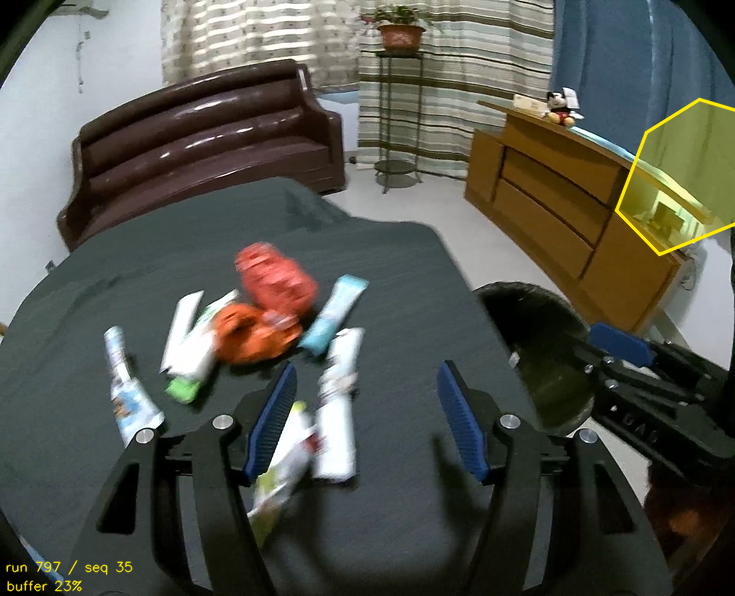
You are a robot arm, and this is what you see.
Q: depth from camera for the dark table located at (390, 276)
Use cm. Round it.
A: 26 cm
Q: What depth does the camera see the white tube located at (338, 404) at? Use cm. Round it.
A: 15 cm
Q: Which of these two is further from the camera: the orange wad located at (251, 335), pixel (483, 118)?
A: pixel (483, 118)
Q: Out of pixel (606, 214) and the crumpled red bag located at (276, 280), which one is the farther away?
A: pixel (606, 214)
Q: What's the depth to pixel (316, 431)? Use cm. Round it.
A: 14 cm
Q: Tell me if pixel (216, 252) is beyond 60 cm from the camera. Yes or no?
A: no
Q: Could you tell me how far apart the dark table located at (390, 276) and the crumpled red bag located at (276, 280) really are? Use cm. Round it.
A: 11 cm
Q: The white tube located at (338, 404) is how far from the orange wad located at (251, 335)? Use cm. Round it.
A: 7 cm
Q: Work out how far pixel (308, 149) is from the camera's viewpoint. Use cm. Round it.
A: 148 cm
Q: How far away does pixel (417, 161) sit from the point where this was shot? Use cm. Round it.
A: 189 cm
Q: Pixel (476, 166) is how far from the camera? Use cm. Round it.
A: 144 cm
